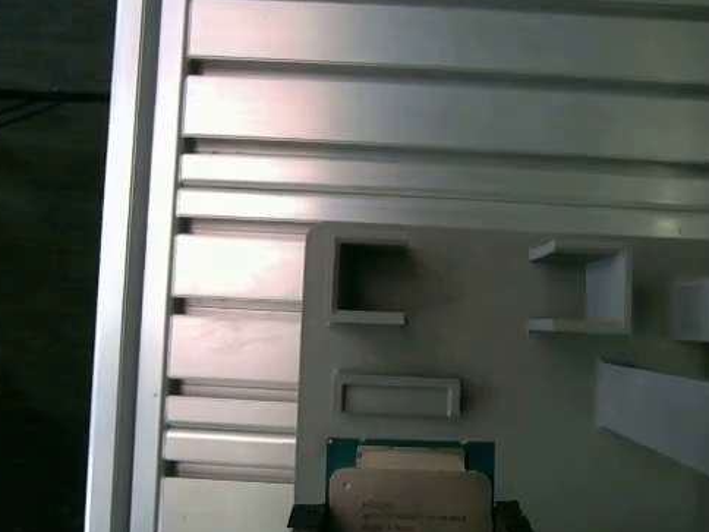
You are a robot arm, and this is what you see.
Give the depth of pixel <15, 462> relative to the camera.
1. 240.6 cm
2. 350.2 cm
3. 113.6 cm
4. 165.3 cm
3. 113.6 cm
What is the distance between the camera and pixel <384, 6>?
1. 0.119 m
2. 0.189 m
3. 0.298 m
3. 0.298 m
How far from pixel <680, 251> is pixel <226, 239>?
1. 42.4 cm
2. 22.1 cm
2. 22.1 cm
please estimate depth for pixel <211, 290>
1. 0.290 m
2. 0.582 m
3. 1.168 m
1. 0.290 m
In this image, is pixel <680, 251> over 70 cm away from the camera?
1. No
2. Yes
1. No
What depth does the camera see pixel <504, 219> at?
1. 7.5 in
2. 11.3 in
2. 11.3 in
